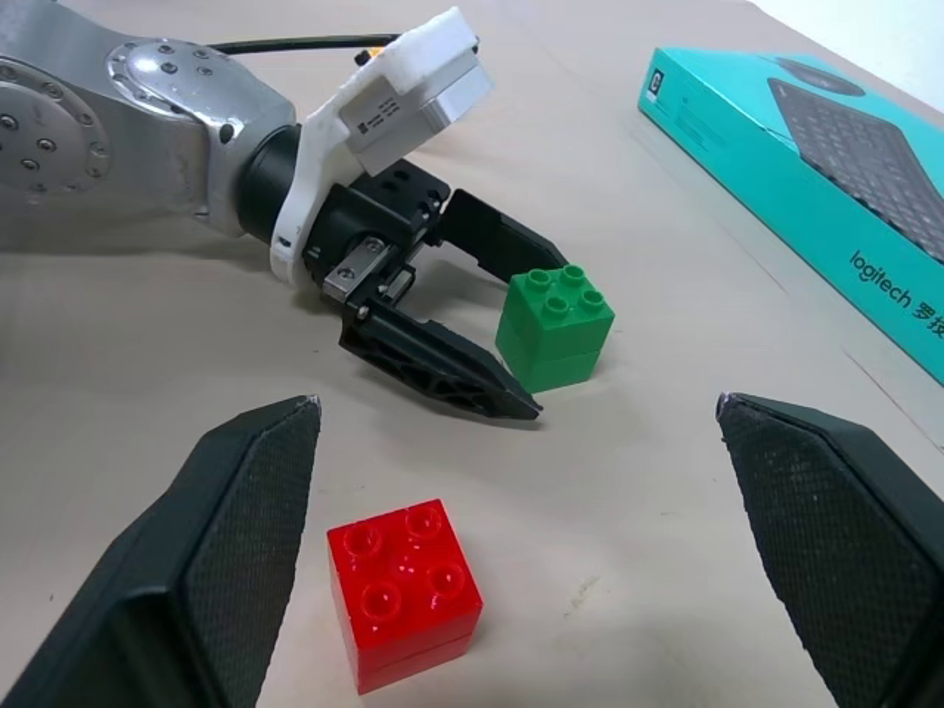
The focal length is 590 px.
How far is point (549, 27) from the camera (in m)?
0.550
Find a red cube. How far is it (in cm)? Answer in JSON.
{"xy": [404, 592], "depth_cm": 12.9}
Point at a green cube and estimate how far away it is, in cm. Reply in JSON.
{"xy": [555, 326], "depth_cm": 20.1}
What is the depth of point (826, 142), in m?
0.341
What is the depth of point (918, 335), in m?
0.275
